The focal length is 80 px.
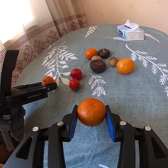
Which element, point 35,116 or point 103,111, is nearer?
point 103,111

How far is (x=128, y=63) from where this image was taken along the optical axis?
16.5 centimetres

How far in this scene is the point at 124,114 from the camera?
0.409 ft

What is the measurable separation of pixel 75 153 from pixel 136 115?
12.1 cm

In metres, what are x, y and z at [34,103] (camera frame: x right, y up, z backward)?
(-0.141, -0.054, -0.205)

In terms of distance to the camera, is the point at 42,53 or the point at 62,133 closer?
the point at 62,133

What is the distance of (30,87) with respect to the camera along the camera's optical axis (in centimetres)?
20.7

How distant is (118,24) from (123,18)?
0.608 m

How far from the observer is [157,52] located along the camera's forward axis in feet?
0.648

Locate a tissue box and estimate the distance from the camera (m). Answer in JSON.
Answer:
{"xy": [130, 33], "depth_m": 0.259}

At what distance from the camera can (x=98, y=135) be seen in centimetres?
11.4

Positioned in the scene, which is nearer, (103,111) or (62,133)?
(62,133)

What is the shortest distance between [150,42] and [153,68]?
0.648 ft

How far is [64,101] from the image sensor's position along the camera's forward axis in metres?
0.182

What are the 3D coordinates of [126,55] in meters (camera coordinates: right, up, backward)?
(0.132, 0.092, -0.229)

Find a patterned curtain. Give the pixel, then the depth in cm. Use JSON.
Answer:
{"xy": [39, 42], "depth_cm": 53.3}

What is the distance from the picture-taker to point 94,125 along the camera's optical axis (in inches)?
3.88

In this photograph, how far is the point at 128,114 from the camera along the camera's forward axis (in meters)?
0.122

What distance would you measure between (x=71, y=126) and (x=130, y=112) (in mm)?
104
